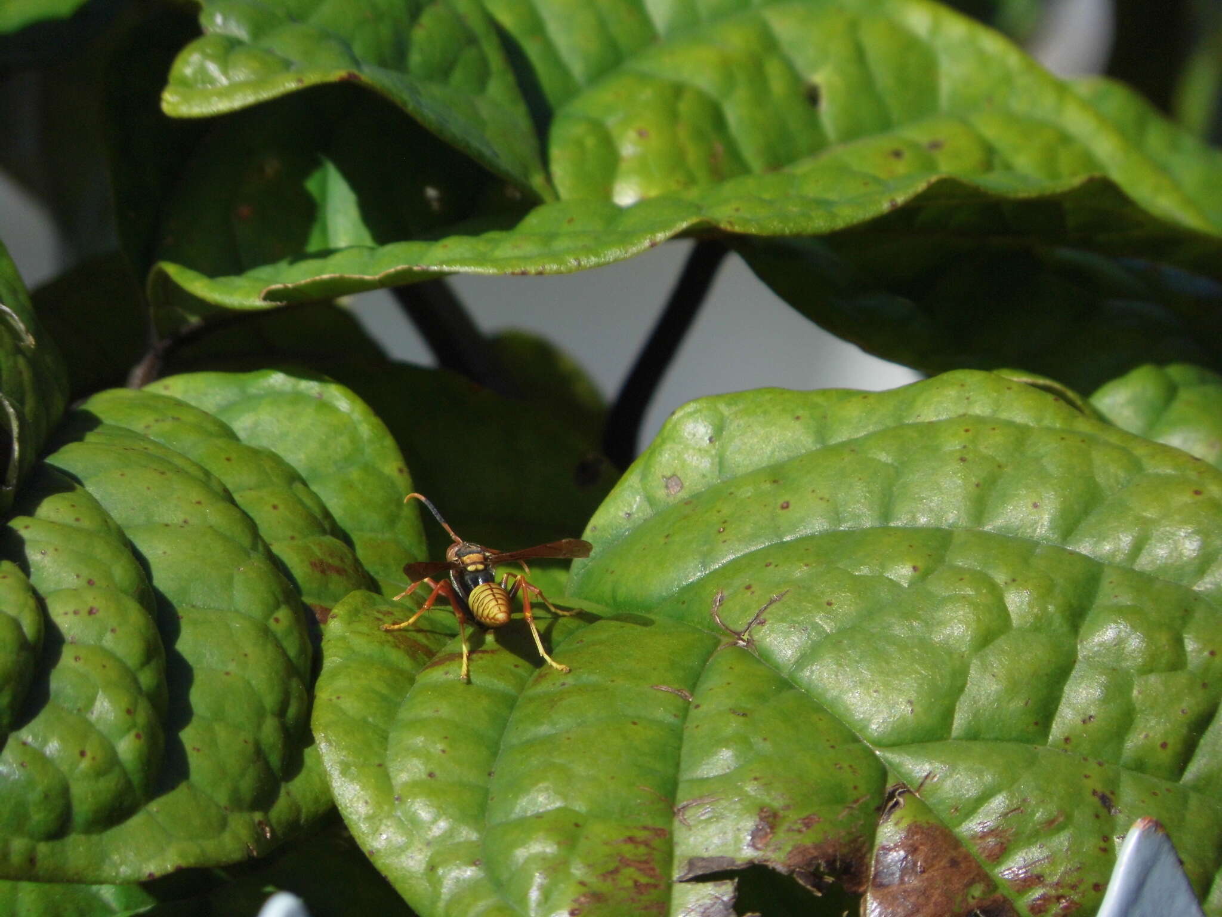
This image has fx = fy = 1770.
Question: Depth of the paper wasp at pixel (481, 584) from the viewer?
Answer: Roughly 0.166 meters from the viewpoint.

